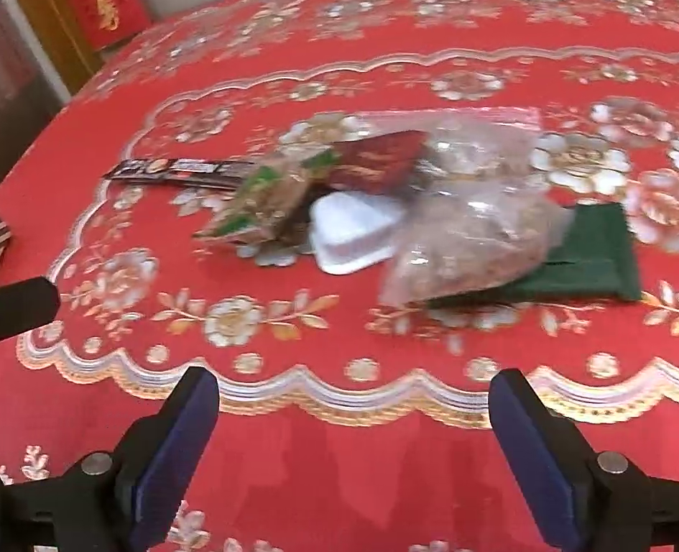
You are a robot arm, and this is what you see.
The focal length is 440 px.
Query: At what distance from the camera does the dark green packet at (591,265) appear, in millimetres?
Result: Around 168 millimetres.
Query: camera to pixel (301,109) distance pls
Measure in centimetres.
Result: Around 30.5 centimetres.
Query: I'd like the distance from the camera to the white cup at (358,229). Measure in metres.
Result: Around 0.201 metres.
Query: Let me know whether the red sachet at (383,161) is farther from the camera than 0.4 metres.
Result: No.
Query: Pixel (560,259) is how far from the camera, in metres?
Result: Around 0.172 metres.
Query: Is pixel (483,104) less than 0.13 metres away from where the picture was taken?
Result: No.
